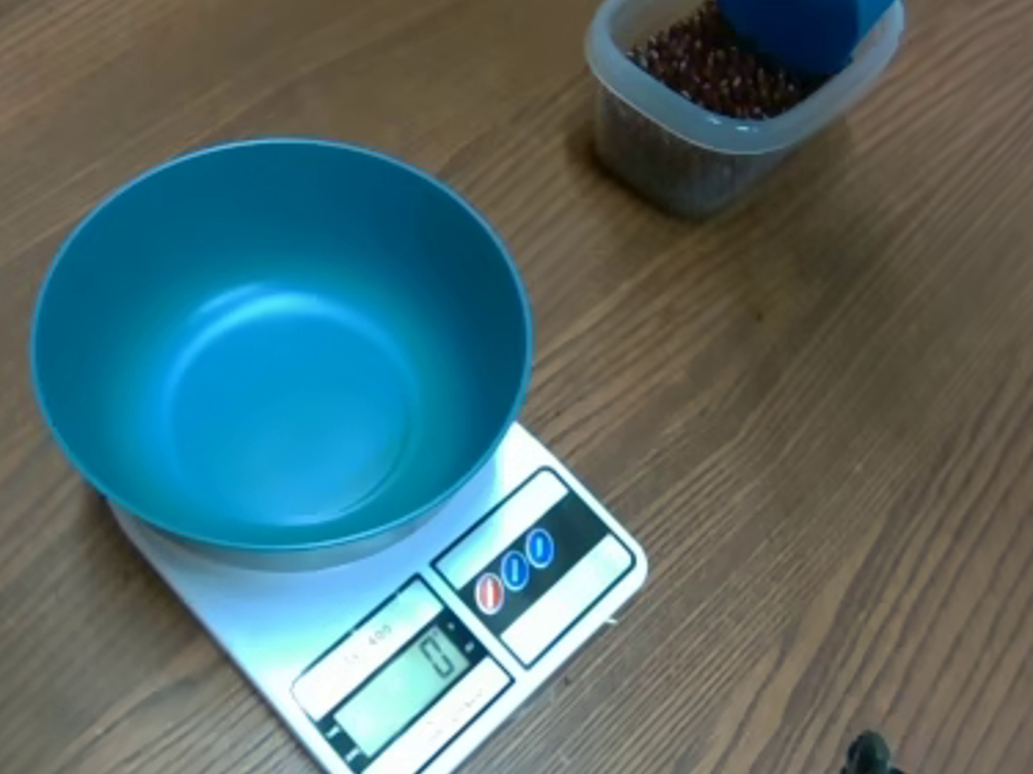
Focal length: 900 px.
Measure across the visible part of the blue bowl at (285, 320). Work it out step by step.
Real size ≈ 16.7 cm
Edge pixels: (31, 345), (530, 345)
Size in the image = 530 - 31 = 499 px
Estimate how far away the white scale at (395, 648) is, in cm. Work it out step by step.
Real size ≈ 15.0 cm
Edge pixels: (248, 679), (527, 436)
Size in the image = √((527 - 248)² + (679 - 436)²) = 370 px
Distance from the camera = focal length × real size / size in the image = 900 × 15.0 / 370 = 36.5 cm
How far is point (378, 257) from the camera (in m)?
0.363
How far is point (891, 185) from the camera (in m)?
0.492
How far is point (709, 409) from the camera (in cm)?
41.8
